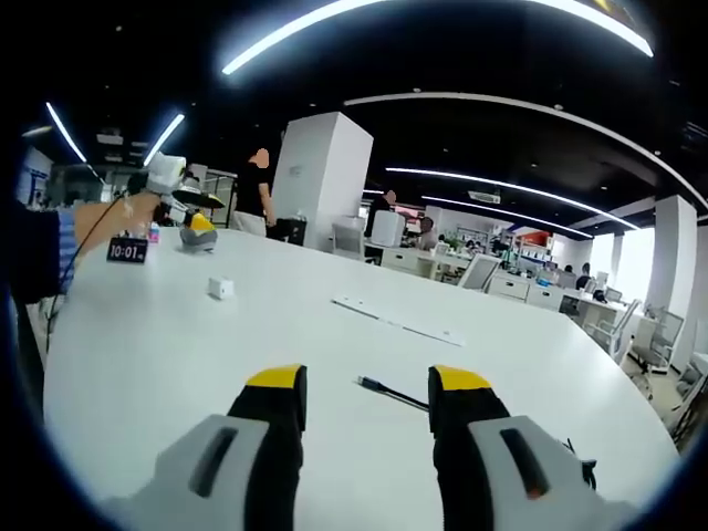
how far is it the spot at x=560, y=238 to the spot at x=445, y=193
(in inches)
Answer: about 116.4 in
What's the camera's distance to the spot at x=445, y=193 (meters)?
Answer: about 4.848 m
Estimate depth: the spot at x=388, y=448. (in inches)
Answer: about 6.2 in
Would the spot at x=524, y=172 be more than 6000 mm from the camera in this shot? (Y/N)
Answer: N
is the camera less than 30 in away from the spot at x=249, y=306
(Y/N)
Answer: Y
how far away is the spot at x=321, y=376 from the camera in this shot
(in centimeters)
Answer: about 25.1 cm
